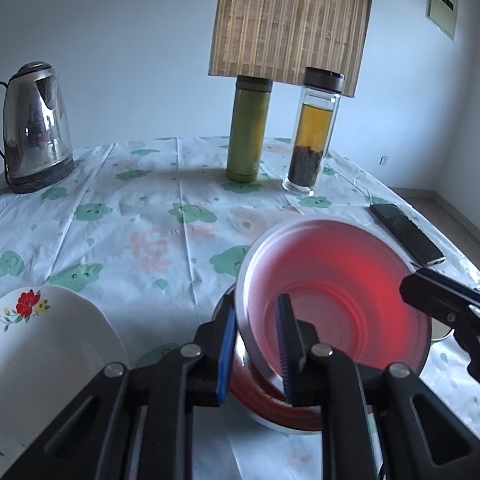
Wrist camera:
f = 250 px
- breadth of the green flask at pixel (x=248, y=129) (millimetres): 57
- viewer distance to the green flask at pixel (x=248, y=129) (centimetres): 39
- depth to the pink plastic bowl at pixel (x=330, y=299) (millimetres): 171
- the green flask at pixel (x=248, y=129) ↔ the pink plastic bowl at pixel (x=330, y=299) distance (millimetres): 322
